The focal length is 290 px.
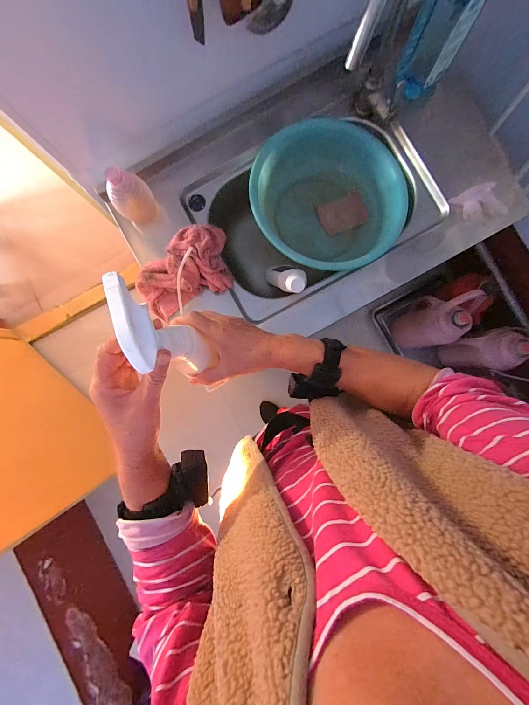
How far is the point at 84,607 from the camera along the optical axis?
1.23 metres

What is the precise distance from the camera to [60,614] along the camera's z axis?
1058 millimetres

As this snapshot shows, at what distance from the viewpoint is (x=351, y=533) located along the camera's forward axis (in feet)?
0.70

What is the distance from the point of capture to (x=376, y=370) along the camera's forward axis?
36.5 cm

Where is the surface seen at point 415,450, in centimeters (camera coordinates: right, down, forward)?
(14.8, 9.6, 28.3)

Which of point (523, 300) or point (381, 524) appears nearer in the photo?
point (381, 524)

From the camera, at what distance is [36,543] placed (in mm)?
1088

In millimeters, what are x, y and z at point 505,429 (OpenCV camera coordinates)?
(204, 65, 246)

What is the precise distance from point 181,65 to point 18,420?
1416 mm

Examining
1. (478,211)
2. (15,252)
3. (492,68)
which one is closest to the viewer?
(478,211)

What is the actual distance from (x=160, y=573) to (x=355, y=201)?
837mm

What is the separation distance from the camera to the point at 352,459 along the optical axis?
0.795ft

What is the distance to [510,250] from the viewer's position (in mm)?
1018

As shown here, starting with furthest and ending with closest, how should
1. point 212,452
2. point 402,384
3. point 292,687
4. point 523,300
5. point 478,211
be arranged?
point 212,452 > point 523,300 > point 478,211 > point 402,384 > point 292,687

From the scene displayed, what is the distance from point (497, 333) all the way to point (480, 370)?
146 millimetres

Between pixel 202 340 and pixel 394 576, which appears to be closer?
pixel 394 576

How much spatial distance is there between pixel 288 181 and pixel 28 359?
4.755ft

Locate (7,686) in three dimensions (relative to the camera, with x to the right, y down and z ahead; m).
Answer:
(-0.738, 0.957, 0.834)

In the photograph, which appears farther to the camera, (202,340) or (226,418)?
(226,418)

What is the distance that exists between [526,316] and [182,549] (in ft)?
4.20

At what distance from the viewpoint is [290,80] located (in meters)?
0.62

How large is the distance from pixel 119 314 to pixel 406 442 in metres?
0.30

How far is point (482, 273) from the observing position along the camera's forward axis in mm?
1099
